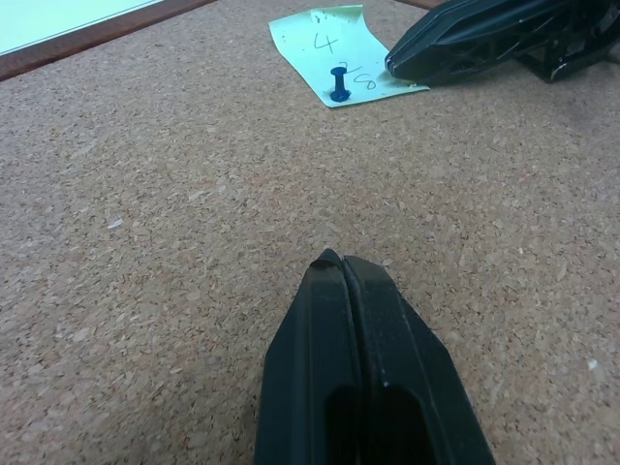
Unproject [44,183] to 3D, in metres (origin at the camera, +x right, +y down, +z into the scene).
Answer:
(-0.090, -0.018, 0.125)

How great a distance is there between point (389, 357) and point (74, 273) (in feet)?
0.293

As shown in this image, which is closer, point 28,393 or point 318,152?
point 28,393

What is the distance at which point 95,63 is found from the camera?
17.7 centimetres

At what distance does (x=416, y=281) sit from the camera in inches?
4.22

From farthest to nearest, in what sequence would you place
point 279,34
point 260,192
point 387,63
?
1. point 279,34
2. point 387,63
3. point 260,192

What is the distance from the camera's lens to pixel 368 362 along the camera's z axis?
0.205 feet

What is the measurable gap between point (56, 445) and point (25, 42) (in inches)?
9.22

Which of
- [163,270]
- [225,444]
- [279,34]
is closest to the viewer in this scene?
[225,444]

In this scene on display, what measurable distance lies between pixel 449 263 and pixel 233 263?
0.205ft

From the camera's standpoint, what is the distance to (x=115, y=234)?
0.369ft

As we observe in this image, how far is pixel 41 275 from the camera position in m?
0.103

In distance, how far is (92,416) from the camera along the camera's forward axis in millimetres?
81

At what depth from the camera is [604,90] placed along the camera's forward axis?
0.592 feet

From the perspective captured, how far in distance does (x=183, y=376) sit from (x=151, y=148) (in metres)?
0.088

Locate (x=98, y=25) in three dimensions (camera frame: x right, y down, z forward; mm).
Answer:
(-114, -114, 199)

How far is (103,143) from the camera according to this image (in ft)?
0.457

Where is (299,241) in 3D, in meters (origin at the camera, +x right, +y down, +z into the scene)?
(-0.004, 0.001, 0.114)

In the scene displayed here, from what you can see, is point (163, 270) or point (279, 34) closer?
point (163, 270)

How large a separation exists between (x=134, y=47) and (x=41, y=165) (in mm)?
92

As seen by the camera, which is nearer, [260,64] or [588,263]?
[588,263]

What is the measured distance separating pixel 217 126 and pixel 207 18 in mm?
108

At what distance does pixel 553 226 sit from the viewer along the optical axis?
0.123m
